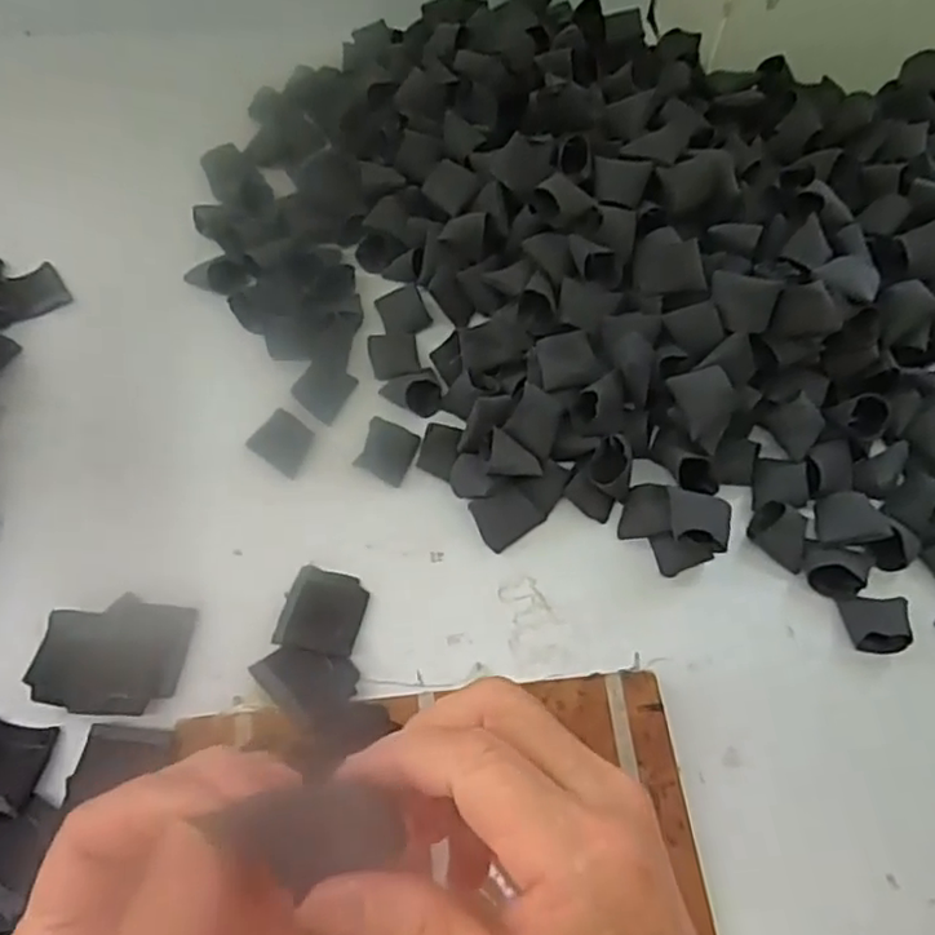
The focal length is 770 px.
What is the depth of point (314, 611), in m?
0.466
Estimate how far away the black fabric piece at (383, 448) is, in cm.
52.9
